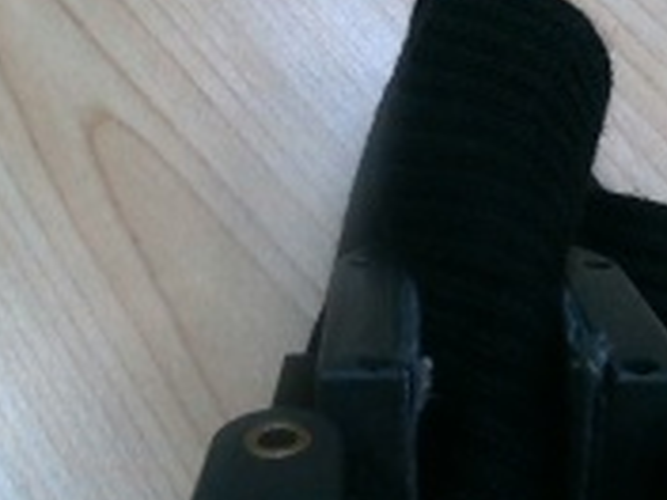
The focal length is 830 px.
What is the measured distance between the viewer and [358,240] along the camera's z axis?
93 mm

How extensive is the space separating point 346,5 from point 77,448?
0.082 m

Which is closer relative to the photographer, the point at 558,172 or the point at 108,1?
the point at 558,172

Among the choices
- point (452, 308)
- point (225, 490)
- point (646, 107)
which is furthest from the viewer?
point (646, 107)

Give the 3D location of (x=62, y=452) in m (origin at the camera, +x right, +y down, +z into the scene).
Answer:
(-0.035, 0.027, 0.110)

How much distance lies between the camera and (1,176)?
0.409 feet

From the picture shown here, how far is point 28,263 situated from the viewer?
12.0 centimetres

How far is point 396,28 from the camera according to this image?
13.9cm

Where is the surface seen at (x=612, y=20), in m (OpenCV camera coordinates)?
(0.049, -0.040, 0.143)

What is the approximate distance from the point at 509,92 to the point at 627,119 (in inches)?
2.24

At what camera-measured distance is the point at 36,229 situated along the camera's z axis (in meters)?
0.122

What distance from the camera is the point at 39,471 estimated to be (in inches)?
4.29

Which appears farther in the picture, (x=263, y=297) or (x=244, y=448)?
(x=263, y=297)

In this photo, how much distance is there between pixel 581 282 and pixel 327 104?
6.0cm

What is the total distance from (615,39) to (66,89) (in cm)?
9.2

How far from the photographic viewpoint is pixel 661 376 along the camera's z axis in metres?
0.070

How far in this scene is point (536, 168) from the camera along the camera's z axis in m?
0.087

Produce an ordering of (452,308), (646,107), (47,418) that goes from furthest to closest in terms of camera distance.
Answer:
(646,107)
(47,418)
(452,308)

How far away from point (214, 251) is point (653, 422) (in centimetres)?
7.1

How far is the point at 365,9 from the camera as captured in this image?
0.141 metres

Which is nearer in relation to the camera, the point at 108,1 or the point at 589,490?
the point at 589,490

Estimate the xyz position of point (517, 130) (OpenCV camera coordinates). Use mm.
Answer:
(20, -13, 87)

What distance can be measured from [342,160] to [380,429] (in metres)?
0.065
